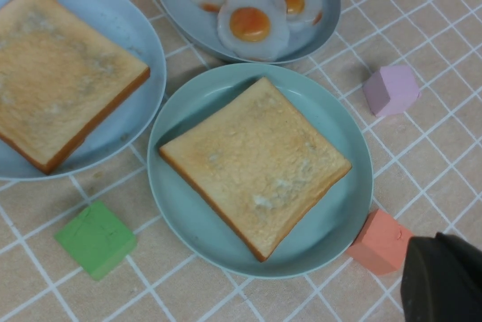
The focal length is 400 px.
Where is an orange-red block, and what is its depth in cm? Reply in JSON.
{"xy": [379, 241], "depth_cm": 30.8}
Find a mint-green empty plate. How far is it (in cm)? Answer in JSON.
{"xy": [347, 134], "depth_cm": 36.7}
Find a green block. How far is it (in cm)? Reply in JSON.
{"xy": [95, 239], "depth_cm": 25.5}
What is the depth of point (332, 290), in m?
0.318
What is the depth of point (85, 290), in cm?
27.2
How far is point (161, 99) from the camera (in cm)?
32.0
